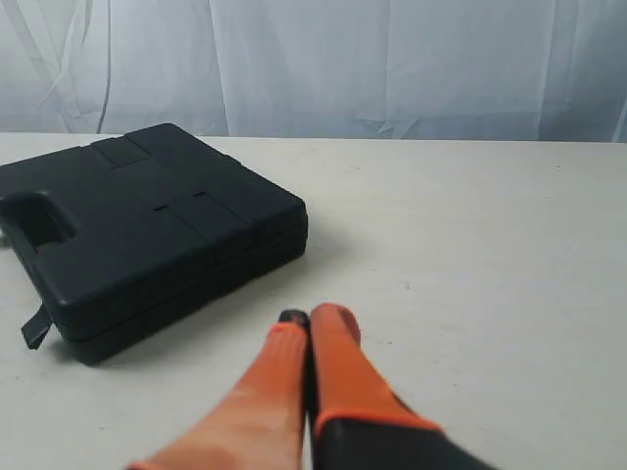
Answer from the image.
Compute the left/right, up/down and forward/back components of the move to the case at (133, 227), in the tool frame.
Left by 130 mm; down by 63 mm; forward by 237 mm
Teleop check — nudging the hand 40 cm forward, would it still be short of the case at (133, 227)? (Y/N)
N
